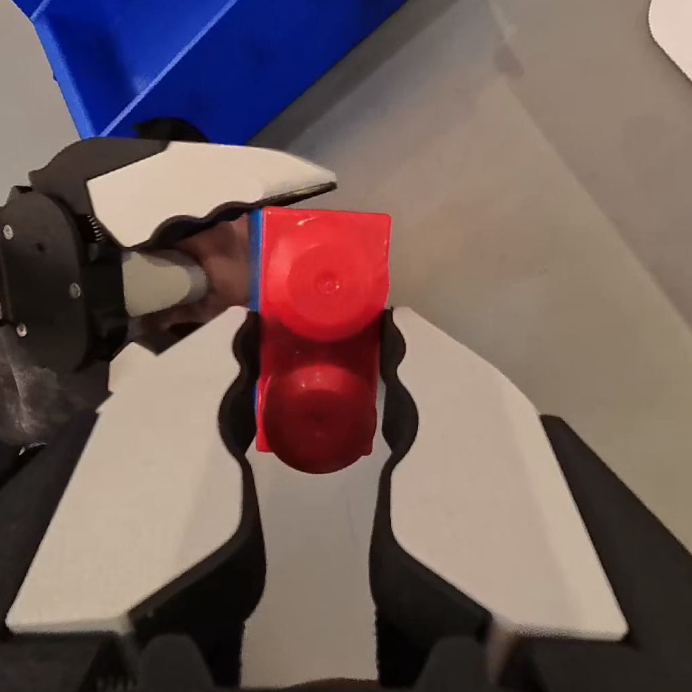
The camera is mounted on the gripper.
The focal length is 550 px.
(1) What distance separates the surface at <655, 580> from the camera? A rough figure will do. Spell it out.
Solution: seven centimetres
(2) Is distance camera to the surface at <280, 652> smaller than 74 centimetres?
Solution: yes
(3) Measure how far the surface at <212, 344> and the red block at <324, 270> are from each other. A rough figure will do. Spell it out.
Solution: three centimetres
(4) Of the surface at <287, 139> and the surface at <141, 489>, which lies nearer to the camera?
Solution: the surface at <141, 489>
